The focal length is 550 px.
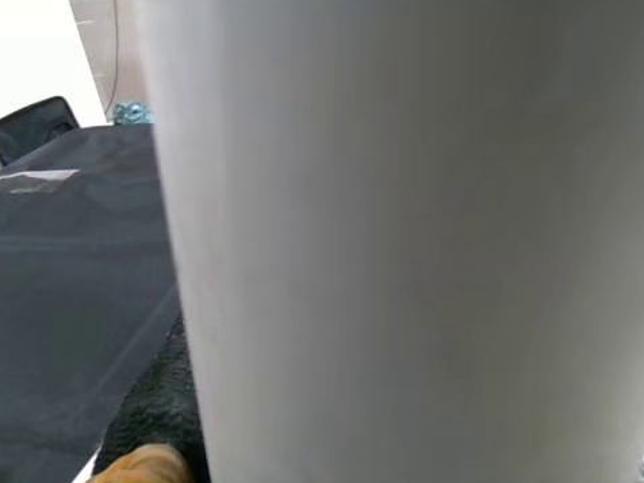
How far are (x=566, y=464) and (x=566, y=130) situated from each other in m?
0.036

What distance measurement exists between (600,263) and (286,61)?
0.032 metres

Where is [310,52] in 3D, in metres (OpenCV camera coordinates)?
(-0.001, -0.015, 0.043)

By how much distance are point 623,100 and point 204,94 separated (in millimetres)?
34

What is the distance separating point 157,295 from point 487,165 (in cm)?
45.1

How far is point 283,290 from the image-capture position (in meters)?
0.052

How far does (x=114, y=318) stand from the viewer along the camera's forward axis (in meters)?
0.439

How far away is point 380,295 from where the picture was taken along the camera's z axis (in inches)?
1.92

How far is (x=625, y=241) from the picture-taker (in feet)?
0.153

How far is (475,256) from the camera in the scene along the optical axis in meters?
0.046

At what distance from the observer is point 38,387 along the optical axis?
36.8 cm

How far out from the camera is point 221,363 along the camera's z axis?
0.198ft

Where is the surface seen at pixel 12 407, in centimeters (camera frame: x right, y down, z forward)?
(-20.4, 11.0, 35.3)

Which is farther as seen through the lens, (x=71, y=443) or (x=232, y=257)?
(x=71, y=443)

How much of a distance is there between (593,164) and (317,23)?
24 mm

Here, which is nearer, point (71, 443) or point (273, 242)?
point (273, 242)

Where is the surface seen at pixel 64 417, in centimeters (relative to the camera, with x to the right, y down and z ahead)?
(-16.2, 11.1, 33.8)

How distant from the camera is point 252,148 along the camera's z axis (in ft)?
0.159

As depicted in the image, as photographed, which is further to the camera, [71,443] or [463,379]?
[71,443]

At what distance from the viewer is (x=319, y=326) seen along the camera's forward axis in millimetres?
52
